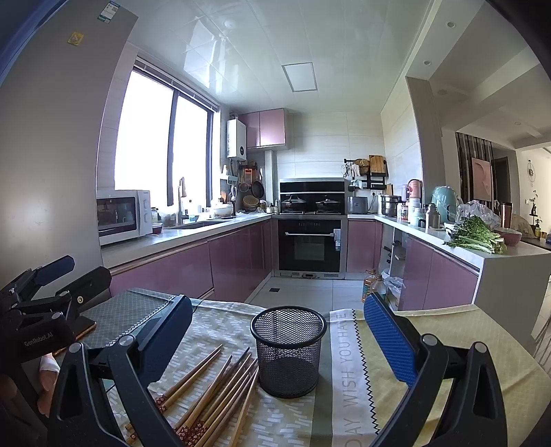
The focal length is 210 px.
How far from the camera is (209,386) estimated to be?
22.1 centimetres

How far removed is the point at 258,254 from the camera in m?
2.231

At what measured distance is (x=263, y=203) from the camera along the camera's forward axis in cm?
290.8

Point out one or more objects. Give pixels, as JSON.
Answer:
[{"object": "black mesh holder", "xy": [288, 350]}, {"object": "phone", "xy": [82, 330]}]

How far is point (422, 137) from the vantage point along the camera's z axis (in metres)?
1.382

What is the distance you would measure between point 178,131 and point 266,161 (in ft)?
4.741

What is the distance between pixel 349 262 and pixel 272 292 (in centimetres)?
97.7

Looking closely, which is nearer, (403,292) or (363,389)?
(363,389)

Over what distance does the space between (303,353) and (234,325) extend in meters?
0.218

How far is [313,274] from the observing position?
2.561 meters

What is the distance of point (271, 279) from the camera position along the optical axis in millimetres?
2595

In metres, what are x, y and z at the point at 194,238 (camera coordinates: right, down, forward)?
(-0.452, 0.004, 1.108)

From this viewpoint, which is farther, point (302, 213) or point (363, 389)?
point (302, 213)

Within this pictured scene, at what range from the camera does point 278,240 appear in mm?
2582

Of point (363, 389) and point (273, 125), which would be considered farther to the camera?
point (273, 125)

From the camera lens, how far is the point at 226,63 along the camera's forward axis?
145.0 cm

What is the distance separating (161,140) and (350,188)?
238.9cm

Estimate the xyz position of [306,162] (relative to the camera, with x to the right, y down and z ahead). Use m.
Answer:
(0.440, -1.085, 2.883)
